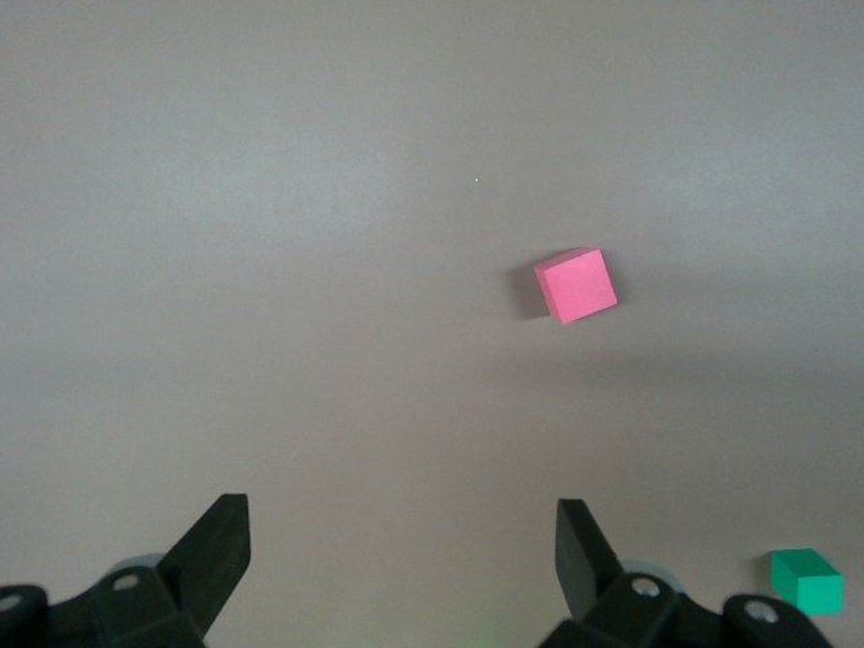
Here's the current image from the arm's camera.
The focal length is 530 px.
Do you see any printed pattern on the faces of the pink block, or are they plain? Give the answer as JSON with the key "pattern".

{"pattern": "plain"}

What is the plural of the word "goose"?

Geese

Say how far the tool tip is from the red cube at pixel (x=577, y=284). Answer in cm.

Approx. 40.5 cm

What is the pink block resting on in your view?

The pink block is resting on a flat gray surface.

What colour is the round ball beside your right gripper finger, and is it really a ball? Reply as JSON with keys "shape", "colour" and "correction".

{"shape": "block", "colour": "green", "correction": "It is not a ball; it is a block with flat faces."}

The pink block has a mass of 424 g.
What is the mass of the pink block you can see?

The pink block has a mass of 424 g.

